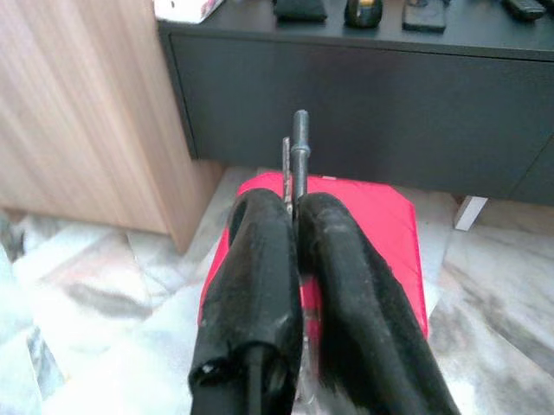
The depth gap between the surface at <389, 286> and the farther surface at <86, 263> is 891mm.
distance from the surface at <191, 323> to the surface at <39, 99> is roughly 565mm
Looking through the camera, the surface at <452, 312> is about 831mm away.
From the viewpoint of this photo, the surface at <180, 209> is 888mm away.
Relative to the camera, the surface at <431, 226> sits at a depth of 1006mm.
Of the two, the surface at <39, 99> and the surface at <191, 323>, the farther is the surface at <191, 323>.
